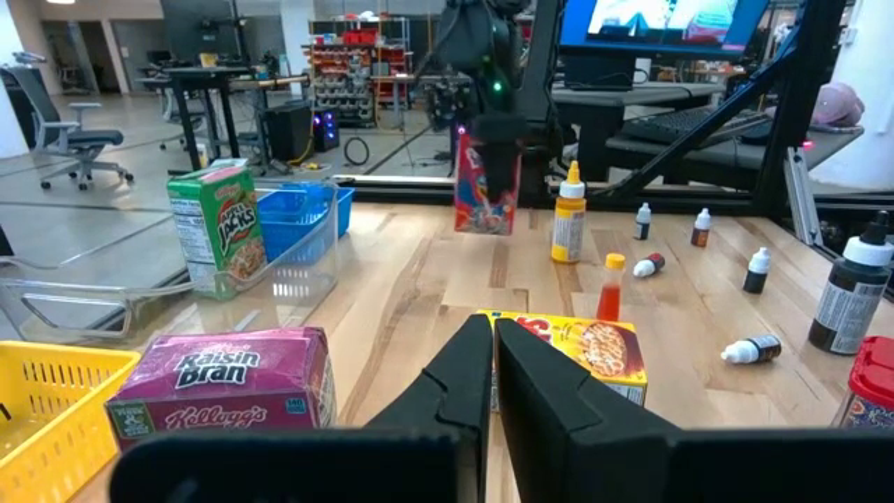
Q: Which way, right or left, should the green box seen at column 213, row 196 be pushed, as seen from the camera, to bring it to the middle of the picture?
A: right
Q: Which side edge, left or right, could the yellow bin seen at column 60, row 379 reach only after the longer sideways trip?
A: right
